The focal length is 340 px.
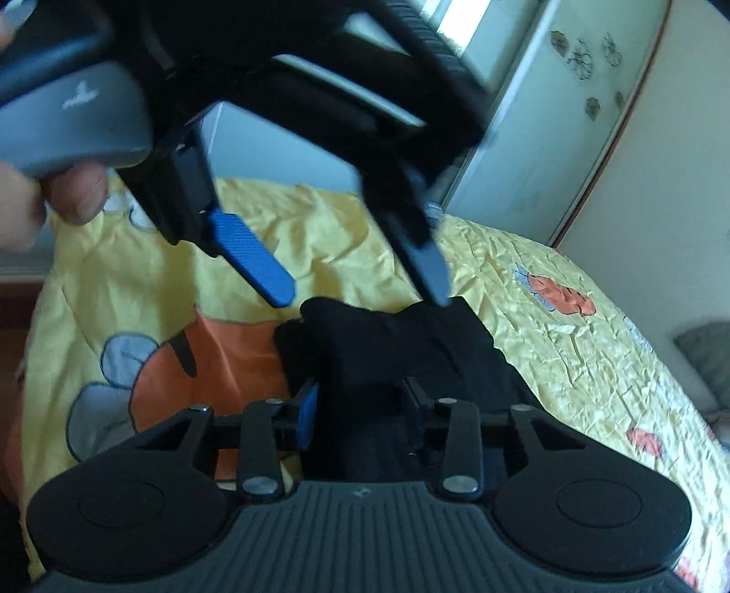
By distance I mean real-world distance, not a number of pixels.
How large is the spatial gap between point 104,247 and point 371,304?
0.194m

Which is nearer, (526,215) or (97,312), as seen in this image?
(97,312)

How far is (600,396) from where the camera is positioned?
1.003 feet

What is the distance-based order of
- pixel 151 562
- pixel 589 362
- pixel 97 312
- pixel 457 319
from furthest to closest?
pixel 589 362 > pixel 457 319 > pixel 97 312 > pixel 151 562

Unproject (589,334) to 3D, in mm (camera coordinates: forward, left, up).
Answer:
(414, -325, -40)

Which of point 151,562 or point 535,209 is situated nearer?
point 151,562

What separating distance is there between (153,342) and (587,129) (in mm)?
1562

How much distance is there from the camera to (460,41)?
0.687 metres

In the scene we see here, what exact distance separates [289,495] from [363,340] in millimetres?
124

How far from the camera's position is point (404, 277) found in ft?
0.997

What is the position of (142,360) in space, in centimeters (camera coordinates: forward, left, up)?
(13.7, 10.5, -2.5)

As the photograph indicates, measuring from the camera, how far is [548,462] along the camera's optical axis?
58 millimetres

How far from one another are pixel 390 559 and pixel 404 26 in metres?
0.098

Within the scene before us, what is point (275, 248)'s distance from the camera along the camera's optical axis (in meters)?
0.244

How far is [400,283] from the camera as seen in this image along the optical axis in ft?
0.973

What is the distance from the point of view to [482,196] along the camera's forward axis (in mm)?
1038

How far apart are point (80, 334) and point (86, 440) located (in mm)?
56

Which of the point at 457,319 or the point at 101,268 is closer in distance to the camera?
the point at 101,268

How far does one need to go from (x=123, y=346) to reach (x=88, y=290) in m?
0.047

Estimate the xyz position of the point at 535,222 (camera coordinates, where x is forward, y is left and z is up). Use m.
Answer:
(1.284, -0.725, 0.358)

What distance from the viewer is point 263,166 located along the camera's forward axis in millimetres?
757

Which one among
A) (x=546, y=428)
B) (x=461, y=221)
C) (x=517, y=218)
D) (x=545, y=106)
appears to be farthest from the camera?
(x=517, y=218)

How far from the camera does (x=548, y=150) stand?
40.32 inches
